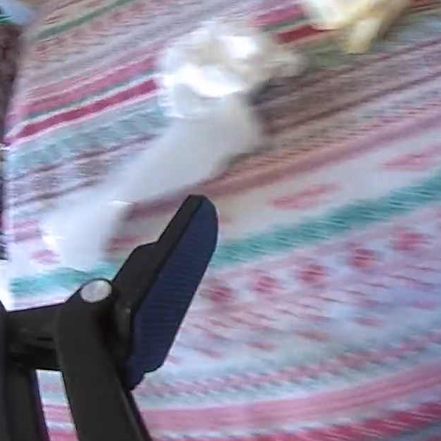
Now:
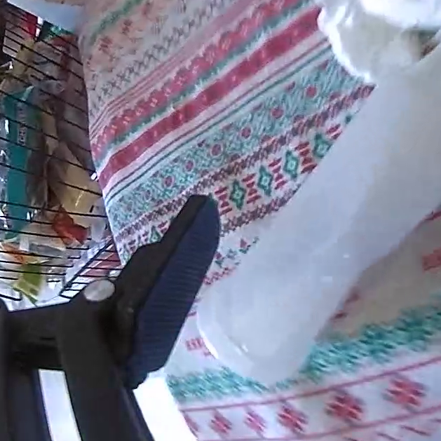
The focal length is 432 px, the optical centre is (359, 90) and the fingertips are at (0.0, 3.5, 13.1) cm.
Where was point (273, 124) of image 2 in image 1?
[128, 133]
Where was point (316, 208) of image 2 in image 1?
[118, 180]
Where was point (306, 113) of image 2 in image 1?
[147, 131]
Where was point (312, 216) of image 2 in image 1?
[114, 183]
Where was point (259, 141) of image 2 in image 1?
[116, 140]
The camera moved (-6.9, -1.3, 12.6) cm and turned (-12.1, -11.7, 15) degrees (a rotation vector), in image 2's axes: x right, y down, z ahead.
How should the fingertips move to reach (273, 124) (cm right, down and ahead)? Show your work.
Match in image 1: (128, 133)
Lens distortion: too large to triangulate
Depth by eye ~ 21.4 cm
Right of the camera = (x - centre x) * depth / focal length = (273 - 359) * 21.4 / 432 = -4.3 cm
Down from the camera = (y - centre y) * depth / focal length = (124 - 90) * 21.4 / 432 = 1.7 cm
Offset = (right, down, depth) - fingertips = (-4.3, 1.7, 21.4) - (0.0, 3.5, 13.1) = (-4.3, -1.8, 8.3) cm
Between the fingers? no
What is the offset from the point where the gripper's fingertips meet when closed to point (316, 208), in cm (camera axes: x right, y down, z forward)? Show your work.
Match in image 1: (118, 180)
Lens distortion: too large to triangulate
Depth by eye ~ 14.1 cm
Right of the camera = (x - centre x) * depth / focal length = (316 - 359) * 14.1 / 432 = -1.4 cm
Down from the camera = (y - centre y) * depth / focal length = (208 - 90) * 14.1 / 432 = 3.9 cm
Offset = (right, down, depth) - fingertips = (-1.4, 3.9, 14.1) - (0.0, 3.5, 13.1) = (-1.4, 0.4, 1.0) cm
Between the fingers? maybe
